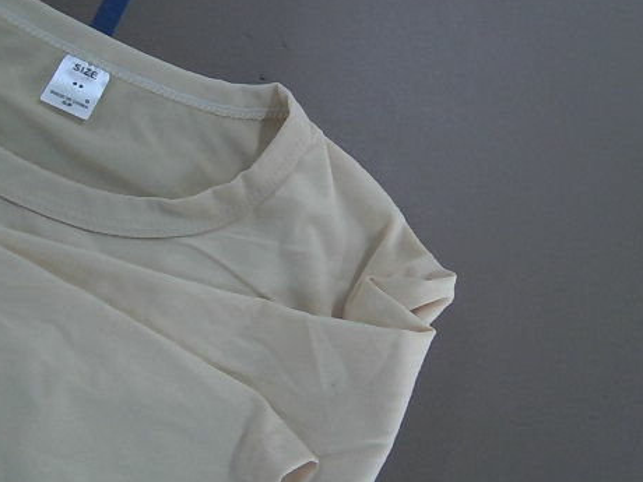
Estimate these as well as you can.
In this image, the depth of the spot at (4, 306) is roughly 25.6cm.
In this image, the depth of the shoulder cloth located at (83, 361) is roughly 26.3cm.
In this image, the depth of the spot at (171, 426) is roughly 27.0cm.
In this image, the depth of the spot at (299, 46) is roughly 31.6cm.
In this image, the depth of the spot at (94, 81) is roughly 28.0cm.
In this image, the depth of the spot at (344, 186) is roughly 31.1cm.
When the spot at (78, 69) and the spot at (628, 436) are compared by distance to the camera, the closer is the spot at (78, 69).
